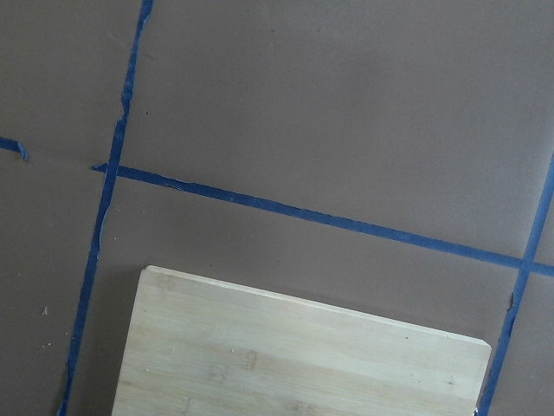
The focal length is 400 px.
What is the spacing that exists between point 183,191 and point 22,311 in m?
0.20

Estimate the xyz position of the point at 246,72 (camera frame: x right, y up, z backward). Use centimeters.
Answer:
(-2.9, 12.3, -36.8)

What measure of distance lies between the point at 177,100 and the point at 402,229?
243mm

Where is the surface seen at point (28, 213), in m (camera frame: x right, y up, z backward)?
(-0.236, -0.007, -0.377)

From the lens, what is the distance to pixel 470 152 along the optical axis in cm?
37.4

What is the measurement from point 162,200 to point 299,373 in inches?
8.14

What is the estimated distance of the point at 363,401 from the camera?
1.235 ft

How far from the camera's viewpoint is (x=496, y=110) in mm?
372

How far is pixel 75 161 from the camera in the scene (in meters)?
0.37

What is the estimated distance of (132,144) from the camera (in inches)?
14.68

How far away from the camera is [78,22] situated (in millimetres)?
364

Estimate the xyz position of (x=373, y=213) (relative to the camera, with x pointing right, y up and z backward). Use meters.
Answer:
(0.090, -0.007, -0.379)

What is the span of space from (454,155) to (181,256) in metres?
0.27

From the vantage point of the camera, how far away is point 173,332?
1.218 ft

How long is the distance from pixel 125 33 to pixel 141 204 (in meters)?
0.16

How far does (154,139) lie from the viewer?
0.37 metres

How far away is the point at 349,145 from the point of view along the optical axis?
374 millimetres

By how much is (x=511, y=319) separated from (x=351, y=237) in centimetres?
17.6
